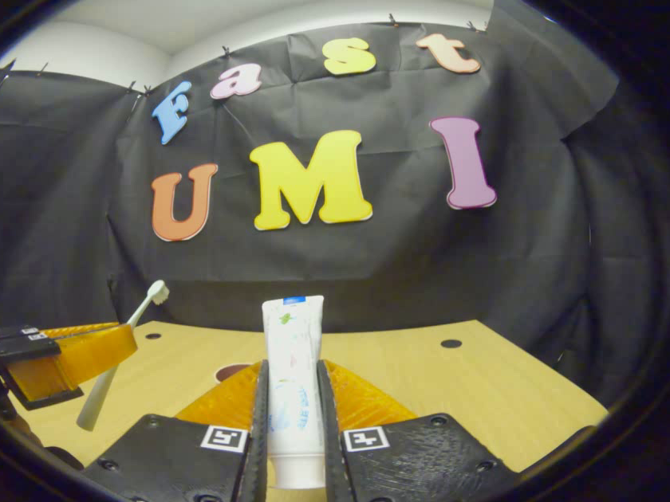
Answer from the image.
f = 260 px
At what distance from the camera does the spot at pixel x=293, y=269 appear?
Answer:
Approximately 72.9 cm.
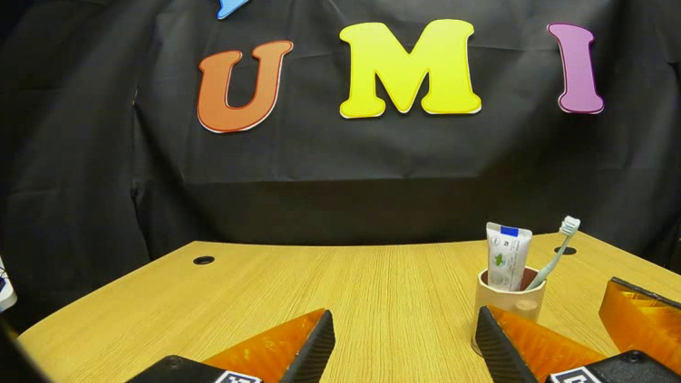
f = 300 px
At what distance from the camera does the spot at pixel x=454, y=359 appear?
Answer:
Approximately 23.6 cm.
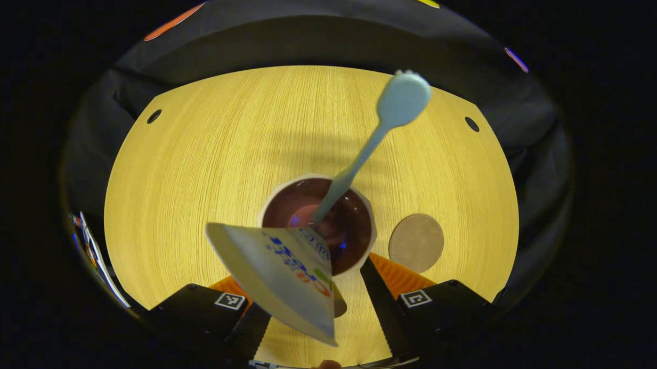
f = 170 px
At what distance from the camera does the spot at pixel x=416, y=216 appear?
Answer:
Approximately 23.0 cm.
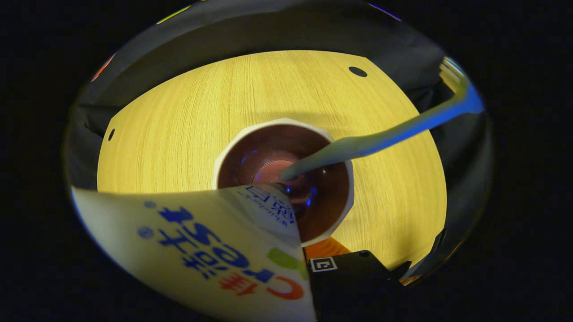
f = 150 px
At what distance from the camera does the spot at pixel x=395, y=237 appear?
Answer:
Approximately 10.8 cm.
